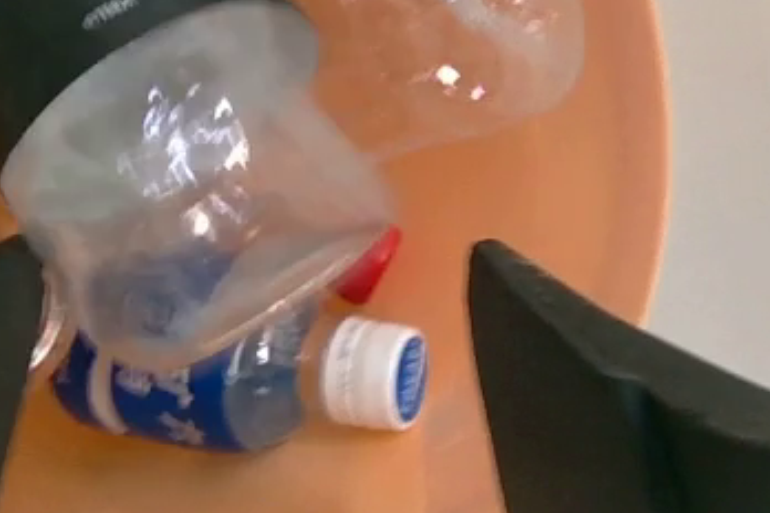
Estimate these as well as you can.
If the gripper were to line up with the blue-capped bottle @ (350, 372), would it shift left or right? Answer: Right, no doubt.
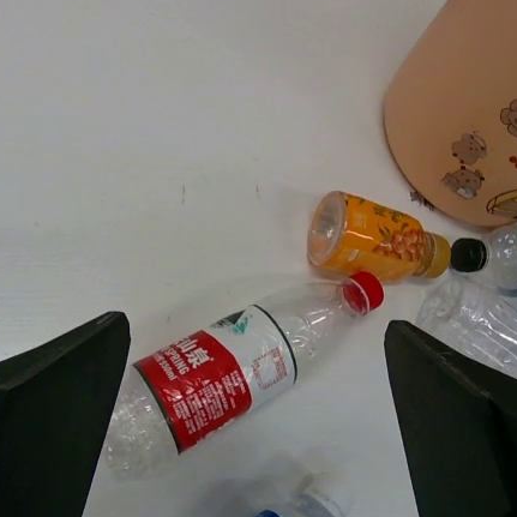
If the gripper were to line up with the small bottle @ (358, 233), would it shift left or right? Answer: Right, no doubt.
